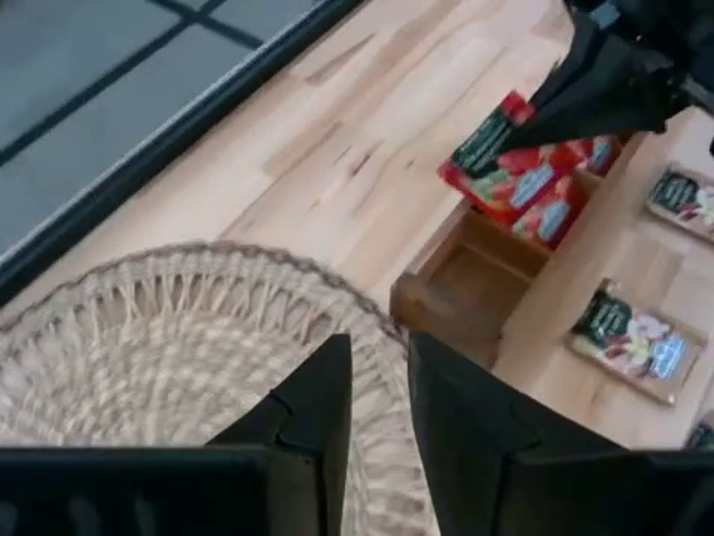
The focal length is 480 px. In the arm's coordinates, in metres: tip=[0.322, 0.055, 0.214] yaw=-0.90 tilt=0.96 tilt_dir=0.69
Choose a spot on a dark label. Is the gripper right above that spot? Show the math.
Dark label: pixel (677, 188)
Spot straight below the gripper: (363, 513)
Error right in the picture ≈ 0.260 m
Error up in the picture ≈ 0.233 m
Picture right, in the arm's axes = (cos(yaw), sin(yaw)) = (cos(-0.90), sin(-0.90)) = (0.622, -0.783)
Picture up, in the arm's axes = (-sin(yaw), cos(yaw)) = (0.783, 0.622)
Move = error right * picture right + error up * picture up = 0.260 * (0.622, -0.783) + 0.233 * (0.783, 0.622) = (0.344, -0.059) m
Goal = tip + move = (0.322, 0.055) + (0.344, -0.059) = (0.666, -0.004) m
Length of the move = sqrt(0.344^2 + (-0.059)^2) = 0.349 m
Lined up (within 0.02 m)? 0.349 >= 0.02, so no
